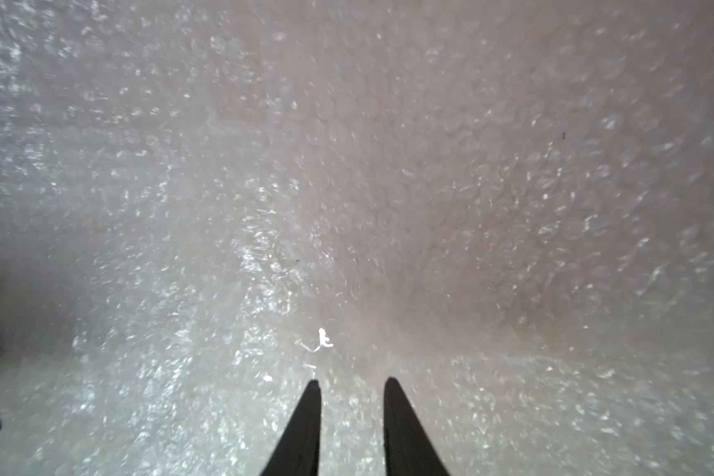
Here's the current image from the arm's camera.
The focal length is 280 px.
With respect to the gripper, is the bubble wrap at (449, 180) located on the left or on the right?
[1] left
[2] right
[2] right
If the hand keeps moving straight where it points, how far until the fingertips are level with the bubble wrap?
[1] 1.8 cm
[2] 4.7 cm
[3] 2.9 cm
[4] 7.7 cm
[4] 7.7 cm
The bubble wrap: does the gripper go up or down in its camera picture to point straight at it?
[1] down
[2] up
[2] up
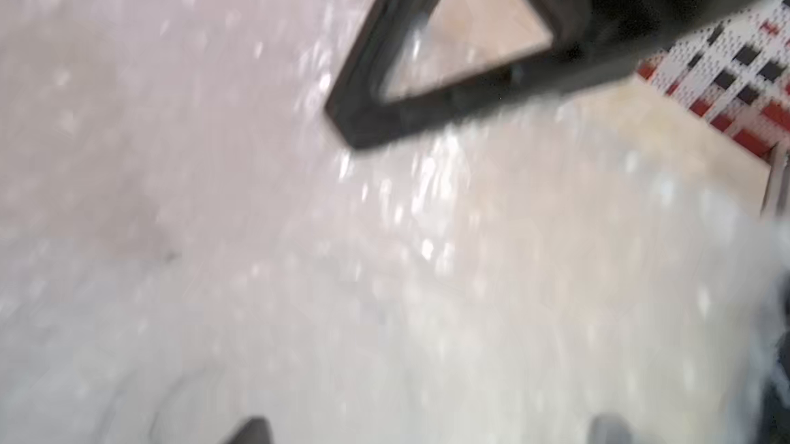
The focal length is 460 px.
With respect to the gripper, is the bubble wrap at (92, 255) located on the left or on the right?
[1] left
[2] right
[1] left
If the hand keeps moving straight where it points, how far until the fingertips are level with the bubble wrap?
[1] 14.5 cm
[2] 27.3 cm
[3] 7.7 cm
[1] 14.5 cm
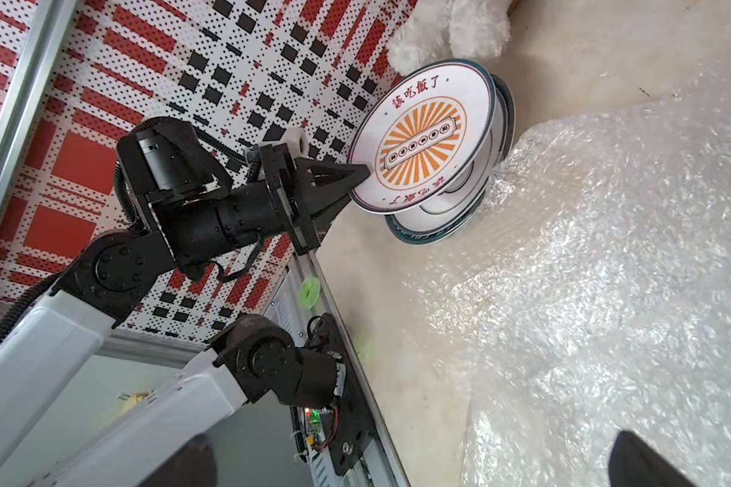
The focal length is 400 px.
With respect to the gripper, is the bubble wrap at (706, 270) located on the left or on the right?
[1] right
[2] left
[1] right
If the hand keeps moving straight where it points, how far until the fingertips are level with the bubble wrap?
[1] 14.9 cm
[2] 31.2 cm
[1] 14.9 cm
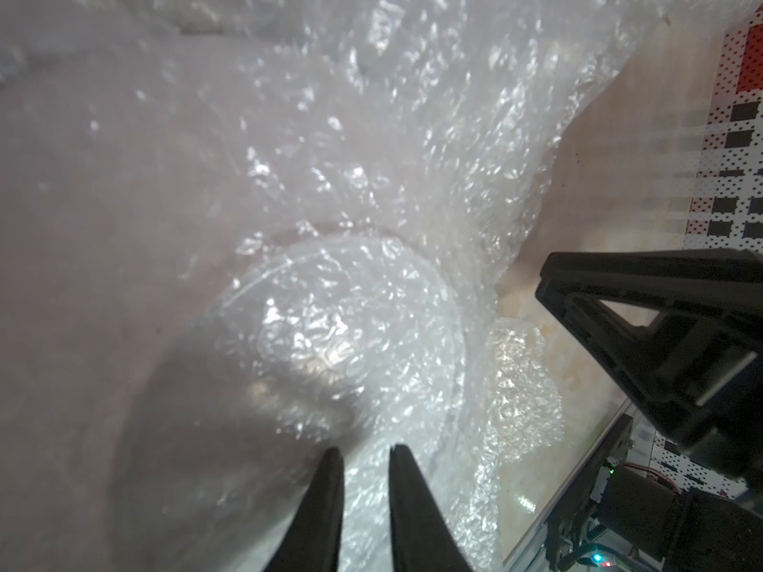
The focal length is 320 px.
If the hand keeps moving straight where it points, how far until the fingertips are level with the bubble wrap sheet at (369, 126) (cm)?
3.0 cm.
